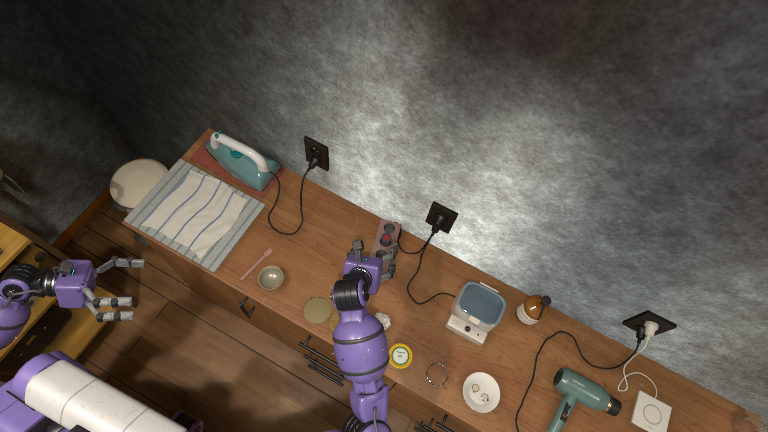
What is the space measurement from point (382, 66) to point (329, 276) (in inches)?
28.00

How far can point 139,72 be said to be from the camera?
1.605 meters

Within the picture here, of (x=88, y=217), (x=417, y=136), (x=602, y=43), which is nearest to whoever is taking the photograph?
(x=602, y=43)

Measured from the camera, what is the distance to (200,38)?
1247 mm

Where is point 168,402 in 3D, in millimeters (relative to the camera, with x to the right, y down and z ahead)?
(-921, 797, 1981)

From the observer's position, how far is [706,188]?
0.831 meters

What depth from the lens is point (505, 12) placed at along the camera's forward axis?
0.748m

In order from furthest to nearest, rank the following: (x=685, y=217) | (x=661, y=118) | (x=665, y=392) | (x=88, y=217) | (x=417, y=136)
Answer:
(x=88, y=217), (x=665, y=392), (x=417, y=136), (x=685, y=217), (x=661, y=118)

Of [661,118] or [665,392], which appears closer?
[661,118]

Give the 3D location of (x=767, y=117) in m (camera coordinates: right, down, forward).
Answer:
(0.561, -0.144, 0.677)

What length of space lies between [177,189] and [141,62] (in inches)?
17.28

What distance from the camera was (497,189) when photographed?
113.6 cm

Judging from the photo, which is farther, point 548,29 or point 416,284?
point 416,284

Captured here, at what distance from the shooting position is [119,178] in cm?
200.5

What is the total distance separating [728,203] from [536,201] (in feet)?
1.216

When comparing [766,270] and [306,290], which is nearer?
[766,270]

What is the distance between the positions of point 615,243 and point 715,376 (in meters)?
0.636

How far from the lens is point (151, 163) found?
2.056m

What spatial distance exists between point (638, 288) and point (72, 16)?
189.4cm

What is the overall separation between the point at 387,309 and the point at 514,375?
421 mm

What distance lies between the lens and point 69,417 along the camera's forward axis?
771mm

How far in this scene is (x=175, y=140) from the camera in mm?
1970

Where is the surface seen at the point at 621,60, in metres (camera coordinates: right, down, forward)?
(0.368, -0.241, 0.717)
